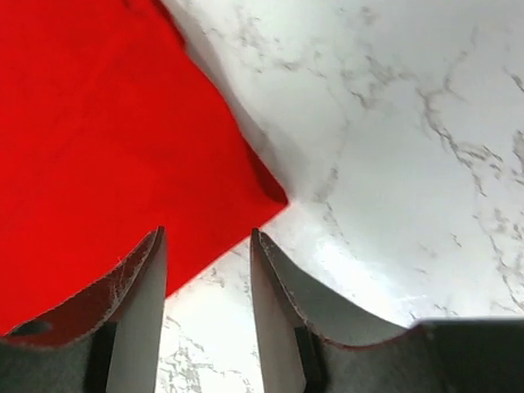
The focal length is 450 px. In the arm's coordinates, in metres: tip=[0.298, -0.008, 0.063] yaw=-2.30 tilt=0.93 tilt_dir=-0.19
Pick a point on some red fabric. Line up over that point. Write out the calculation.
Red fabric: pixel (37, 121)
Spot straight below the gripper: (274, 218)
Error right in the image ≈ -0.157 m
Error up in the image ≈ 0.045 m
Image right, in the arm's axes = (cos(yaw), sin(yaw)) = (cos(-2.30), sin(-2.30)) = (-0.666, -0.746)
Image up, in the arm's axes = (-sin(yaw), cos(yaw)) = (0.746, -0.666)
Move = error right × image right + error up × image up = -0.157 × (-0.666, -0.746) + 0.045 × (0.746, -0.666) = (0.138, 0.087) m
New position = tip + move = (0.298, -0.008) + (0.138, 0.087) = (0.436, 0.079) m
Length of the move = √(0.138² + 0.087²) = 0.163 m
Lined up before moving (within 0.02 m)? 0.163 ≥ 0.02, so no
